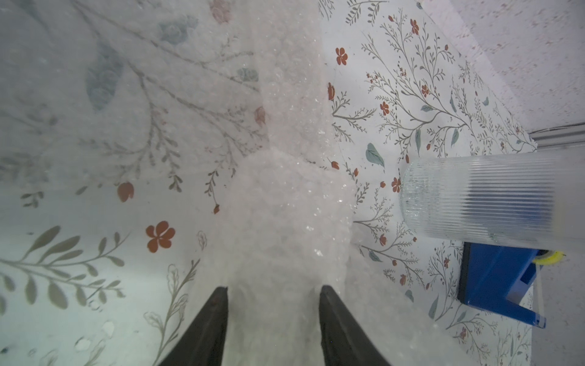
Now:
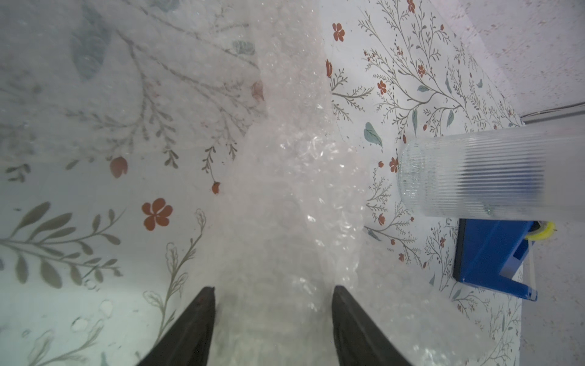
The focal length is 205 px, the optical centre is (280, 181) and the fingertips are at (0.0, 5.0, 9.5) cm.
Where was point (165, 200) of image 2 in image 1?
[168, 223]
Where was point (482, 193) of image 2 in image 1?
[486, 218]
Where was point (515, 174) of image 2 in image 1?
[522, 200]
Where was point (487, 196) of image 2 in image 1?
[492, 222]
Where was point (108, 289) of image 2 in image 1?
[111, 310]
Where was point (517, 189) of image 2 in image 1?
[524, 214]
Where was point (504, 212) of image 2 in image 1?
[508, 239]
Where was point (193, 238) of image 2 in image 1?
[193, 260]
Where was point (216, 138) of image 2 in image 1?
[219, 162]
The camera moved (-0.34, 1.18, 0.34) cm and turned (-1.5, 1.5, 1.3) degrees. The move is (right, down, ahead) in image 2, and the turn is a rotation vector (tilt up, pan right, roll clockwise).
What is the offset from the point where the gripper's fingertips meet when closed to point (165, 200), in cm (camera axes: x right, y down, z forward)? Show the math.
In image 1: (168, 223)
Lens distortion: small, but non-square pixels can throw off triangulation
Depth by eye ≈ 11.9 cm
Right of the camera = (x − centre x) × depth / focal length = (165 − 280) × 11.9 / 205 = -6.7 cm
Down from the camera = (y − centre y) × depth / focal length = (200 − 181) × 11.9 / 205 = 1.1 cm
Offset = (right, down, depth) − fingertips = (-6.7, 1.1, 11.9) − (0.0, 5.0, 9.5) = (-6.7, -3.9, 2.4) cm
Between the fingers? no
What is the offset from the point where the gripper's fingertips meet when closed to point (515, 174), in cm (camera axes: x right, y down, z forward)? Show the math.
In image 1: (522, 200)
Lens distortion: small, but non-square pixels can throw off triangulation
Depth by eye ≈ 16.4 cm
Right of the camera ≈ 19.0 cm
Down from the camera ≈ -0.5 cm
Offset = (right, down, depth) − fingertips = (19.0, -0.5, 16.4) − (0.0, 5.0, 9.5) = (19.0, -5.5, 6.9) cm
Between the fingers? no
